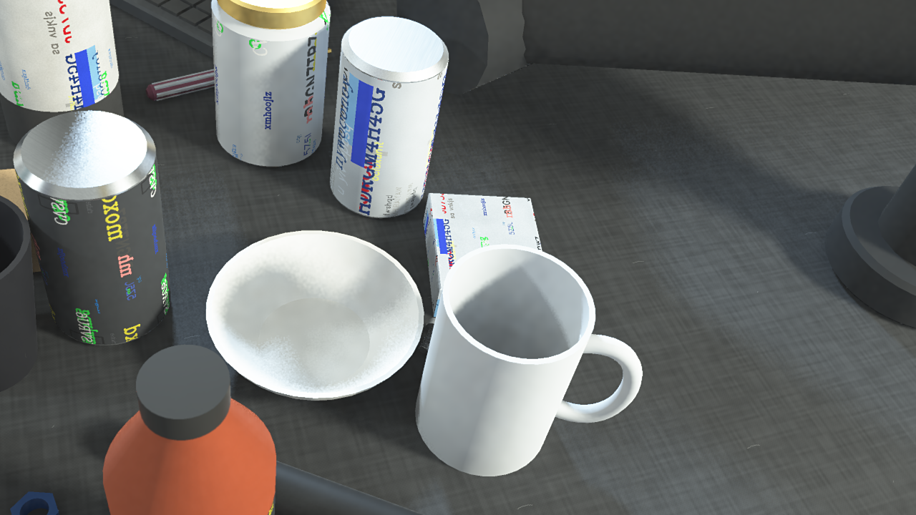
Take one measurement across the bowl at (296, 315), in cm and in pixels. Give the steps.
Physical span ≈ 12.1 cm
Opposite edges: (206, 315), (423, 315)
Apparent span = 423 - 206 = 217 px
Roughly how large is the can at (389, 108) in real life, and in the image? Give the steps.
Physical span ≈ 13.2 cm
Opposite edges: (381, 217), (397, 17)
Apparent span = √((397 - 381)² + (217 - 17)²) = 201 px
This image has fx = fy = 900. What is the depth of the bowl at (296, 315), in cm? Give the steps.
Distance from the camera = focal length · physical span / apparent span = 900 · 12.1 / 217 = 50.2 cm
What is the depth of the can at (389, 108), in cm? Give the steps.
Distance from the camera = focal length · physical span / apparent span = 900 · 13.2 / 201 = 59.1 cm
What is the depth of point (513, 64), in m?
0.603
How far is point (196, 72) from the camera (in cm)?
69.4
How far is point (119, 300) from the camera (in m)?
0.486
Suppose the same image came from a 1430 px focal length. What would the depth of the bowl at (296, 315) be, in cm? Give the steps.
Distance from the camera = focal length · physical span / apparent span = 1430 · 12.1 / 217 = 79.7 cm
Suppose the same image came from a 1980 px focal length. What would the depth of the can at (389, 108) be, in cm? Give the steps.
Distance from the camera = focal length · physical span / apparent span = 1980 · 13.2 / 201 = 130.0 cm
